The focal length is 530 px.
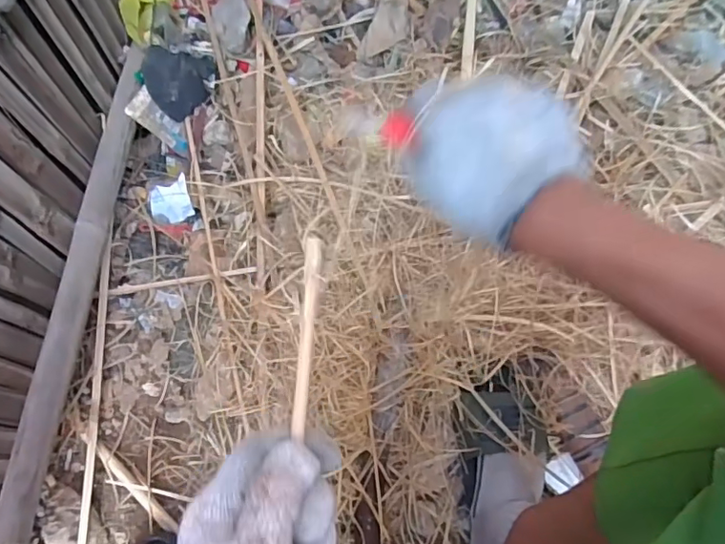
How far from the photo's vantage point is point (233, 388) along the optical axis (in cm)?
74.2

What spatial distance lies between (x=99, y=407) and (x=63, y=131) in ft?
1.287

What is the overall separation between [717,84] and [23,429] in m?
1.196

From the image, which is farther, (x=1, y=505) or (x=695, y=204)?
(x=695, y=204)

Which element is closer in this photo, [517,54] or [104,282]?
[104,282]

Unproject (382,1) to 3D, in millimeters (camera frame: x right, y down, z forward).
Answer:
(31, -449, 944)

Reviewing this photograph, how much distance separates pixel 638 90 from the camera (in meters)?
0.937

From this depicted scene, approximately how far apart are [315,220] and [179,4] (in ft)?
1.506

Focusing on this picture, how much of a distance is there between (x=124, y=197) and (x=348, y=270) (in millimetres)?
399

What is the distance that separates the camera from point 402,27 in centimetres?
92.1

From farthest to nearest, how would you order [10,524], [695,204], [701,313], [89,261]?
[695,204]
[89,261]
[10,524]
[701,313]

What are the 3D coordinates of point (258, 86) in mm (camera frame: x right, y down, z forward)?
(-171, -300, 903)

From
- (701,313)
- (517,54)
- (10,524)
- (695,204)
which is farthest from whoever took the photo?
(517,54)

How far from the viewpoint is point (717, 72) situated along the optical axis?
0.978 m

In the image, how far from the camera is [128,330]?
0.793 meters

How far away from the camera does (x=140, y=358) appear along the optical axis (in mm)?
790

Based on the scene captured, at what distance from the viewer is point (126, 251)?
0.832 metres

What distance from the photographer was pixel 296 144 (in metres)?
0.887

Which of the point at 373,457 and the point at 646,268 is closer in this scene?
the point at 646,268

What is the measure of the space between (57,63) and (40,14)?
60mm

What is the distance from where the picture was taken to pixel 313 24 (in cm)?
95.8

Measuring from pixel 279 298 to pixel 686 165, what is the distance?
0.684 meters

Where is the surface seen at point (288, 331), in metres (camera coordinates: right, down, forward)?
(-0.105, 0.086, 0.747)
